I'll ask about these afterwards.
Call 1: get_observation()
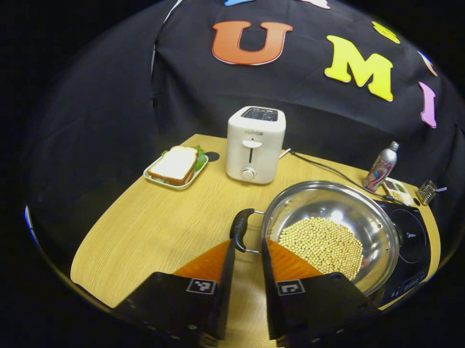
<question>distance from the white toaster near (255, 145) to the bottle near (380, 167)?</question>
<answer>36.3 centimeters</answer>
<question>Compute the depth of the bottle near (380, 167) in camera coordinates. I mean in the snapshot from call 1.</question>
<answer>27.8 centimeters</answer>
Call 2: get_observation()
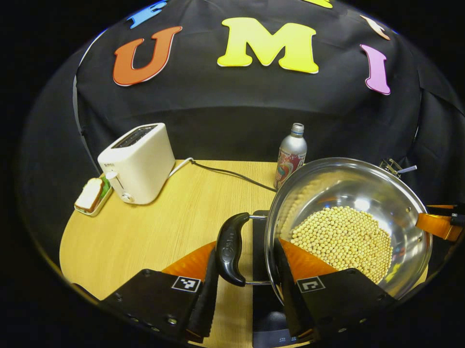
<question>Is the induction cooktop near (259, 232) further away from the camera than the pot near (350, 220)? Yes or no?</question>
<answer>Yes</answer>
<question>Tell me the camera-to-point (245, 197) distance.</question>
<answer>35.4 centimeters</answer>
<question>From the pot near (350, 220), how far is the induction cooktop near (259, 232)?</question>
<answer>16.0 centimeters</answer>
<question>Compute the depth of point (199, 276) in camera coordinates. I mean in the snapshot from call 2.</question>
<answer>7.9 centimeters</answer>
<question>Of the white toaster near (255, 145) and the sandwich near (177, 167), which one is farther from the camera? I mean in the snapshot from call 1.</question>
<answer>The sandwich</answer>
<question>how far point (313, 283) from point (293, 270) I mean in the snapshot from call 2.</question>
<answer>2.4 centimeters</answer>
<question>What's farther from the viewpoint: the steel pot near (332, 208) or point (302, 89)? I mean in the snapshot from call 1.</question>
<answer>Point (302, 89)</answer>
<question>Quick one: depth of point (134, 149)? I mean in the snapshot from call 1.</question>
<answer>57.5 centimeters</answer>
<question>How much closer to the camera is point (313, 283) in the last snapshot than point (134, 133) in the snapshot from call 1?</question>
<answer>49.0 centimeters</answer>
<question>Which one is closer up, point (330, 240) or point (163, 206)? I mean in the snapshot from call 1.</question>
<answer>Point (330, 240)</answer>
